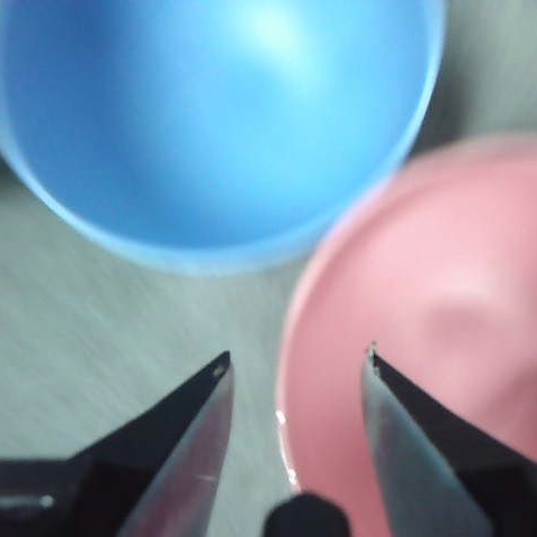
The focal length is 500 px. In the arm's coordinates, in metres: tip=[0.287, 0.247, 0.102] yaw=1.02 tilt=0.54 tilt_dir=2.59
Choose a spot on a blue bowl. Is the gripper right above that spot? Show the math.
Blue bowl: at (201, 134)
Going straight down, the gripper lands at: (297, 362)
Error right in the image ≈ -0.043 m
Error up in the image ≈ 0.099 m
Image right, in the arm's axes = (cos(yaw), sin(yaw)) = (cos(1.02), sin(1.02)) = (0.523, 0.852)
Image up, in the arm's axes = (-sin(yaw), cos(yaw)) = (-0.852, 0.523)
Move = error right × image right + error up × image up = -0.043 × (0.523, 0.852) + 0.099 × (-0.852, 0.523) = (-0.107, 0.015) m
Goal = tip + move = (0.287, 0.247) + (-0.107, 0.015) = (0.180, 0.262) m
Length of the move = √((-0.107)² + 0.015²) = 0.108 m
Lined up (within 0.02 m)? 0.108 ≥ 0.02, so no
